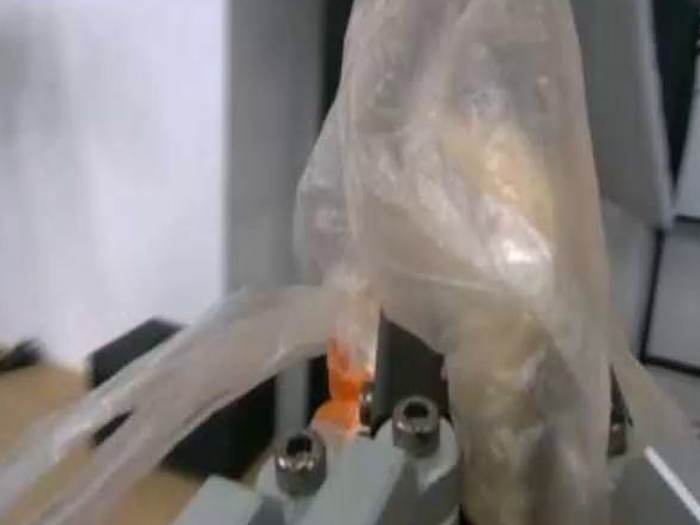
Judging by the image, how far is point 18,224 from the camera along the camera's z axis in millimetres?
944

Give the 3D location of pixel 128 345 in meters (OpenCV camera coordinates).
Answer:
(-0.282, 0.082, 0.792)

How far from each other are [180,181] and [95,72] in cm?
16.1

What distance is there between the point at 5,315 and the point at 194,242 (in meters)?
0.38

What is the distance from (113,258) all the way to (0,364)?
21.7 cm

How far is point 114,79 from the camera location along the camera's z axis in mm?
825

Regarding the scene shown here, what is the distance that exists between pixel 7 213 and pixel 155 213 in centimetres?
27.1

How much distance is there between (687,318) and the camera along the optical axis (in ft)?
8.60

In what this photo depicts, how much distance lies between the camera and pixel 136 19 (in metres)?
0.79

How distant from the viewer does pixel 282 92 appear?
0.87 meters

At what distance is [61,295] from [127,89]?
27.9cm

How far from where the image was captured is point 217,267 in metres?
0.81

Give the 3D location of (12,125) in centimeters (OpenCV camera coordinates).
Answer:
(-48.3, -14.8, 91.1)

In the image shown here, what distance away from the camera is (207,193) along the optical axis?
2.618 feet

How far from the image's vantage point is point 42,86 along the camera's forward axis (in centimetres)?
87.6

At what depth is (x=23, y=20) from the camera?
86.8cm

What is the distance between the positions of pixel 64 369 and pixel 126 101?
0.34 metres

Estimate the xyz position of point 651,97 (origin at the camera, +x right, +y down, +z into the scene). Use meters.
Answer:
(0.750, -0.309, 1.376)
